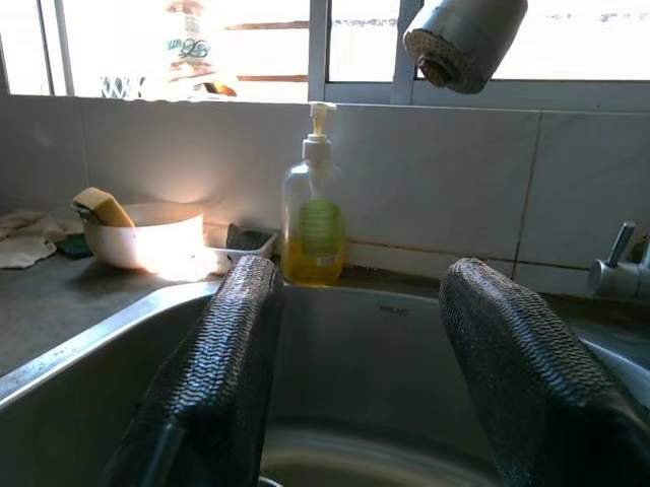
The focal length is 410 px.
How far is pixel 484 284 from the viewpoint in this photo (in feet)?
0.28

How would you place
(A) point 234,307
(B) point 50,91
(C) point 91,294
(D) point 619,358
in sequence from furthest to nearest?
(B) point 50,91 > (C) point 91,294 > (D) point 619,358 > (A) point 234,307

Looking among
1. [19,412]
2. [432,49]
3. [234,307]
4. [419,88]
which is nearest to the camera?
[234,307]

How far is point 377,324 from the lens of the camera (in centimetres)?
44.3

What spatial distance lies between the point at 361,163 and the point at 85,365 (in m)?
0.33

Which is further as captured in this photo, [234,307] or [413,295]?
[413,295]

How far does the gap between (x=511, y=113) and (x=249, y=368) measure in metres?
0.43

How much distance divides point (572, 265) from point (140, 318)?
0.43 metres

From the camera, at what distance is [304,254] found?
0.44 m

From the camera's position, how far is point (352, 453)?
1.510 feet

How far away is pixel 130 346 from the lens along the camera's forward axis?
1.125 ft

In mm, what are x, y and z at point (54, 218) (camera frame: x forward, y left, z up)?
(624, 412, 31)

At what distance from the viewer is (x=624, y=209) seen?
16.17 inches

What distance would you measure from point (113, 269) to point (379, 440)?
1.188ft

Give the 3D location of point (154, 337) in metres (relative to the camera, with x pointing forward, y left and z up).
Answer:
(0.367, 0.152, -0.087)

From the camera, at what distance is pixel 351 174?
1.578ft

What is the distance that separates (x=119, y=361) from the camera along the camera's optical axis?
33.2cm

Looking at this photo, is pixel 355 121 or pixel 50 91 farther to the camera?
pixel 50 91

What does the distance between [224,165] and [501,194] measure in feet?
1.09

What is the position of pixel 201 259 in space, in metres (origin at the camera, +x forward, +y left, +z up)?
(0.469, 0.141, -0.023)

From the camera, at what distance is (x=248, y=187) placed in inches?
20.69

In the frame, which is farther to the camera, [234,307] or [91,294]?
[91,294]

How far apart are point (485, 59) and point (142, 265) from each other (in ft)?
1.33
